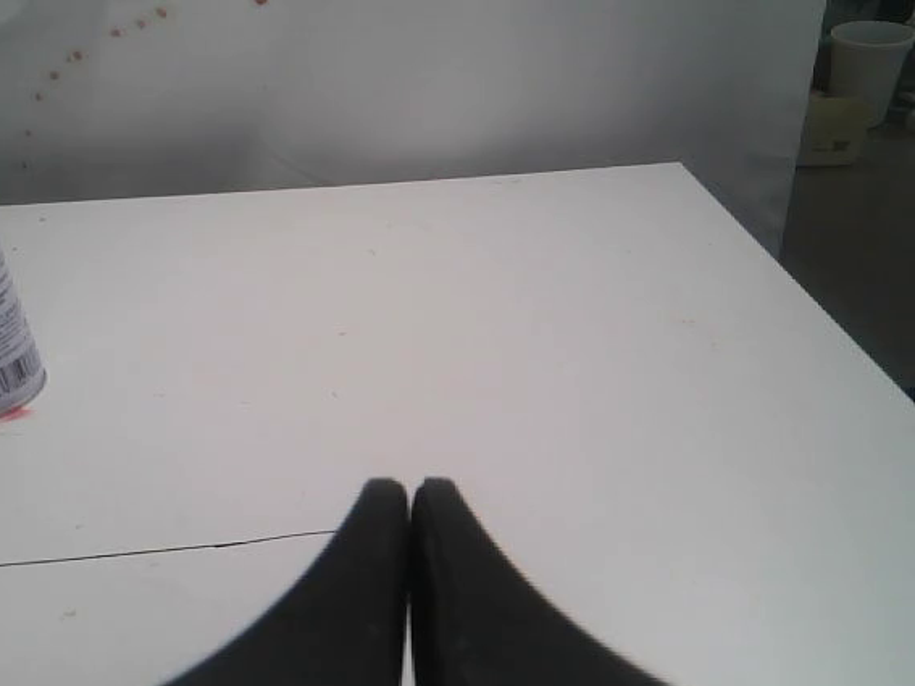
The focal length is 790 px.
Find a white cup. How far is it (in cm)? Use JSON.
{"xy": [870, 49], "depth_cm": 261.7}
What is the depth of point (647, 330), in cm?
48.8
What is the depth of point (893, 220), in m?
2.318
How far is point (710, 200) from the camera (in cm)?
63.8
